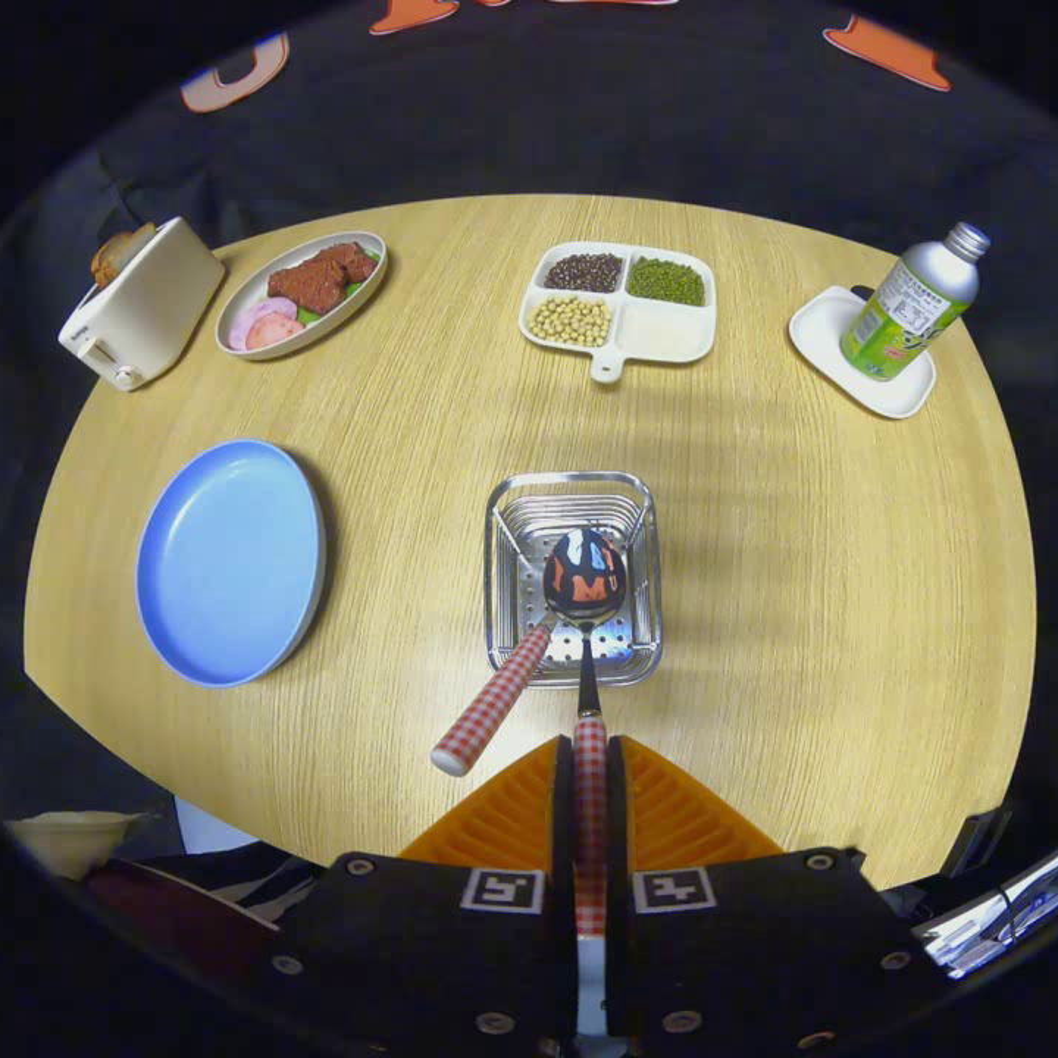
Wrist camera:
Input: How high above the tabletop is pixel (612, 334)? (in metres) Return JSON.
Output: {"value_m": 0.018}
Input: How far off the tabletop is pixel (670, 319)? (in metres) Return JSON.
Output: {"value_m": 0.017}
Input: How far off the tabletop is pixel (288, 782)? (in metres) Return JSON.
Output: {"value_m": 0.000}
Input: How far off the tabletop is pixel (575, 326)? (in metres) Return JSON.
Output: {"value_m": 0.017}
